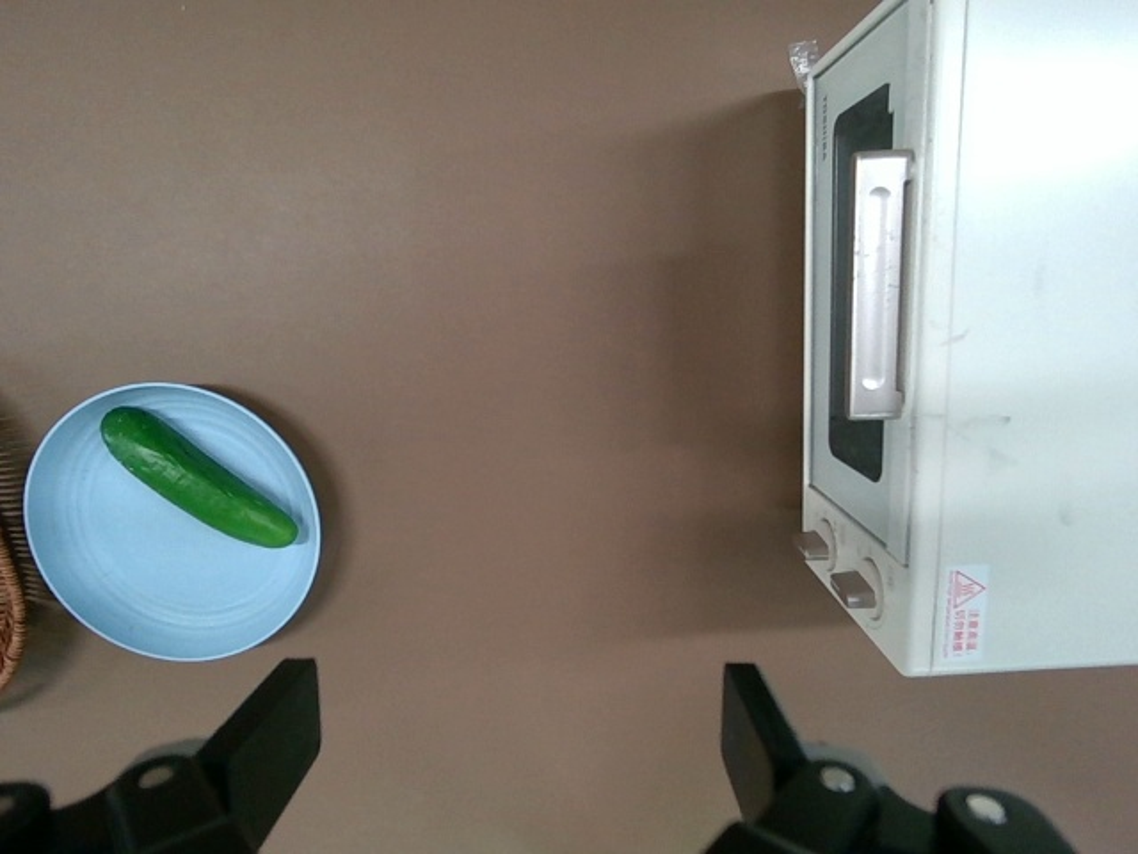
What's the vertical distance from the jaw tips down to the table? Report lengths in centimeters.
39.4 cm.

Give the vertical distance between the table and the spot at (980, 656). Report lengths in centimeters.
20.8 cm.

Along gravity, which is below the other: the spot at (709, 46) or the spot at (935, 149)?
The spot at (709, 46).

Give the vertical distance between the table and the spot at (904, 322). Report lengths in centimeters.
19.6 cm.

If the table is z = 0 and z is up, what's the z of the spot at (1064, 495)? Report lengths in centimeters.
20.9 cm.

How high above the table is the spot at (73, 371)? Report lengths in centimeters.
0.0 cm.

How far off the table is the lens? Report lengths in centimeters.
53.6 cm.

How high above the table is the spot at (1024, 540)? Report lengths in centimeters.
20.9 cm.

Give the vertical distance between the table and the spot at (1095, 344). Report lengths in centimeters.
21.0 cm.

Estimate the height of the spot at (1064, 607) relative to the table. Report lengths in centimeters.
20.9 cm.

